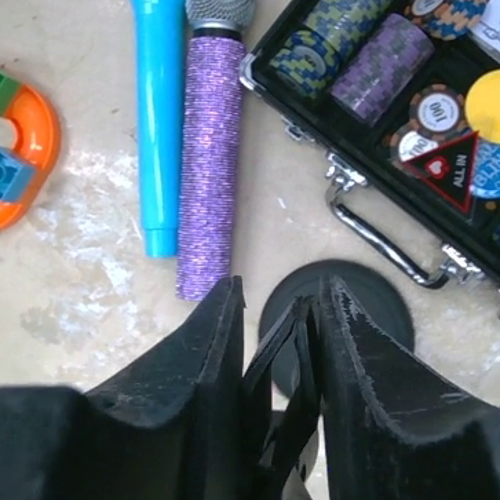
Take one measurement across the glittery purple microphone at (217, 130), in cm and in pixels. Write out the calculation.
Actual size: about 4.0 cm
Endpoints: (183, 129), (239, 131)
Apparent size = sqrt((239 - 183)^2 + (131 - 129)^2) = 56 px
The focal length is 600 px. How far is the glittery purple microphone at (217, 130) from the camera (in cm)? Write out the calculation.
Distance from the camera = focal length * actual size / apparent size = 600 * 4.0 / 56 = 42.9 cm
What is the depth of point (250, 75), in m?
0.411
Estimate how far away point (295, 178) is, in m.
0.439
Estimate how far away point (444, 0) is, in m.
0.385
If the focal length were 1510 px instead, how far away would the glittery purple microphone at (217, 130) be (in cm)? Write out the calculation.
Distance from the camera = focal length * actual size / apparent size = 1510 * 4.0 / 56 = 107.9 cm
